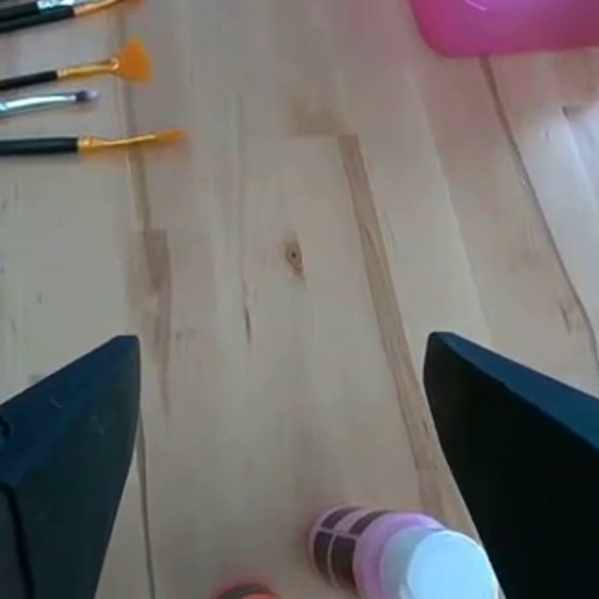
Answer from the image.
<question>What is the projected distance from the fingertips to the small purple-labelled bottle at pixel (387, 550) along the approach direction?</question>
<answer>About 4.1 centimeters.</answer>
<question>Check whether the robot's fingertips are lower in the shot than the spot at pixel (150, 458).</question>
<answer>No.</answer>
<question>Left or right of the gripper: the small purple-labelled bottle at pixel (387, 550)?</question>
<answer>Right.</answer>
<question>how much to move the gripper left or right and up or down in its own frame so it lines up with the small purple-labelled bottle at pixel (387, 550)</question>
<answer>3.4 centimeters to the right, then 8.8 centimeters down.</answer>
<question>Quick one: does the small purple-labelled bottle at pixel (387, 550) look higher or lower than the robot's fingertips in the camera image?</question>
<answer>Lower.</answer>
